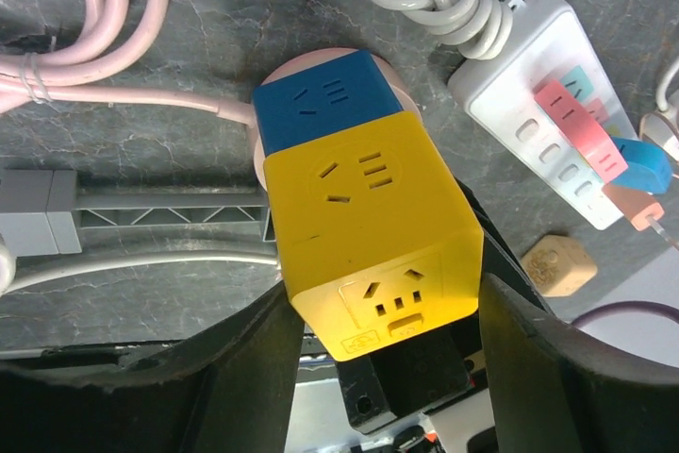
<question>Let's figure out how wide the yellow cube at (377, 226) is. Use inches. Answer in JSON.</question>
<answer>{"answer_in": 2.2}</answer>
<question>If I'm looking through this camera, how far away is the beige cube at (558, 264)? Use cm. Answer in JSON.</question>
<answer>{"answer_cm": 46.2}</answer>
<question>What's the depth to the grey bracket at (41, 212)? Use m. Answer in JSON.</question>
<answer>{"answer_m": 0.194}</answer>
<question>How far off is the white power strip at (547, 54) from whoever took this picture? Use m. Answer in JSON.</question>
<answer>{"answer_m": 0.235}</answer>
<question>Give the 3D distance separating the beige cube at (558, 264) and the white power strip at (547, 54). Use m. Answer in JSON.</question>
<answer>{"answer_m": 0.286}</answer>
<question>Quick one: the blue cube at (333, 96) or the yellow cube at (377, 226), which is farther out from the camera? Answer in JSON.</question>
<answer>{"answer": "blue cube"}</answer>
